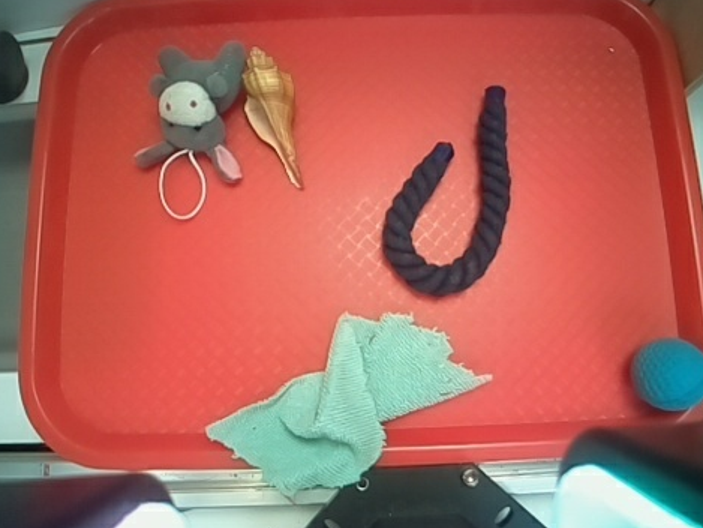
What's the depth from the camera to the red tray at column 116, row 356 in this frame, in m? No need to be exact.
About 0.29 meters
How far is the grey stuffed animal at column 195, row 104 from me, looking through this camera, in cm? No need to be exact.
About 29 centimeters
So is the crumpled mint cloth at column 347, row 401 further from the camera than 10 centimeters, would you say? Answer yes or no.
Yes
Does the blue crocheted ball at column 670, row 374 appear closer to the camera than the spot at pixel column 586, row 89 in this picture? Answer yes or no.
Yes
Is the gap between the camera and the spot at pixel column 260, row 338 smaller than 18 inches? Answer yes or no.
Yes
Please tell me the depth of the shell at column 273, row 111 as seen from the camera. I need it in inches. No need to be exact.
About 12 inches
